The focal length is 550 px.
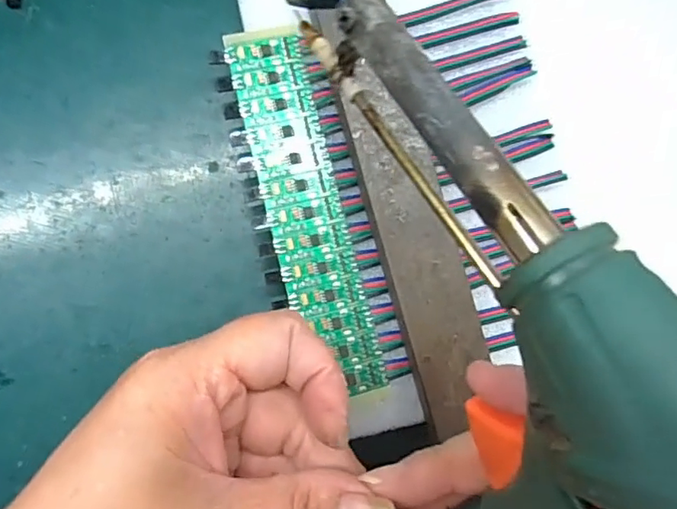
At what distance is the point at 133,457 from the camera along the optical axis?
0.462 feet

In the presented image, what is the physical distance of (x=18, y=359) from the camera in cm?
23.2

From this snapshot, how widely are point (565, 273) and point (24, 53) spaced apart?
25.0cm

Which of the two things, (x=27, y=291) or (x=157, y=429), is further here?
(x=27, y=291)

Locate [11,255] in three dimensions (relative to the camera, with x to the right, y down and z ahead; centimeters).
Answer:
(-14.6, 0.0, 23.4)

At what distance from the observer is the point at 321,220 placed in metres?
0.233

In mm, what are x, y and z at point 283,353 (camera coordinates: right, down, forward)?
(-17, 31, 169)

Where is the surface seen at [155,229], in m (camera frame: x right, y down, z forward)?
(-0.082, -0.011, 0.241)

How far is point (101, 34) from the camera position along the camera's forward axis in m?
0.246

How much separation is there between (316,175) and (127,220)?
87mm

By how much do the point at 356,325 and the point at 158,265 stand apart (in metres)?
0.092

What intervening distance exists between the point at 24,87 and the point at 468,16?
203 mm

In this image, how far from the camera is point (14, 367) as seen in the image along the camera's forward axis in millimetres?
232

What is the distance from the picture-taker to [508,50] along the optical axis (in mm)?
246

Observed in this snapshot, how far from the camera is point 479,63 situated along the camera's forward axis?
24.6 centimetres

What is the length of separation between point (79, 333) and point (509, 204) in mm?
195

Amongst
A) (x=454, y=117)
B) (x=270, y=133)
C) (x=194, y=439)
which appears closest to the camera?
(x=454, y=117)

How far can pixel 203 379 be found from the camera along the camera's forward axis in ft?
0.509

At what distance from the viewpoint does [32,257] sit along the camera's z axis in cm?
23.5

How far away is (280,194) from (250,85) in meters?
0.049

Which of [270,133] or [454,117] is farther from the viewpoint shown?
[270,133]

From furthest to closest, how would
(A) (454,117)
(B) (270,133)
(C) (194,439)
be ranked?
(B) (270,133) > (C) (194,439) > (A) (454,117)
